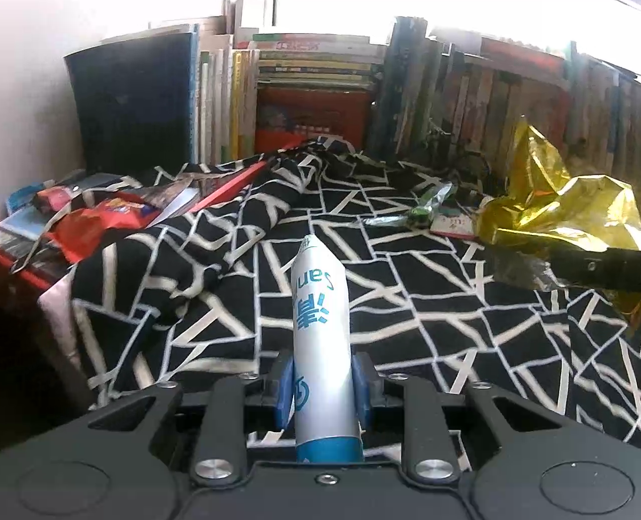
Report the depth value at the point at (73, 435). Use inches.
2.4in.
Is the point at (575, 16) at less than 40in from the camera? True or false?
True.
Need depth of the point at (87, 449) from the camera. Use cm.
5.8cm.
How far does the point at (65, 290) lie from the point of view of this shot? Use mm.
252mm.
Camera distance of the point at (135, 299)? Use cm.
30.3cm.
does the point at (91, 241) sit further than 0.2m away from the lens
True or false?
True.
